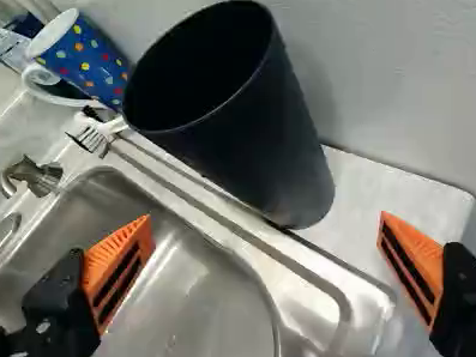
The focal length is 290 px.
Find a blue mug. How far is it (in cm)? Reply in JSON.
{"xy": [68, 47], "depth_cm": 35.1}
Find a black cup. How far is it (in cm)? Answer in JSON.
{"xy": [212, 95], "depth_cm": 19.2}
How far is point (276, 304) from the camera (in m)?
0.229
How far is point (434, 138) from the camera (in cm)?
18.2
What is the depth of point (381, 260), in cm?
21.6
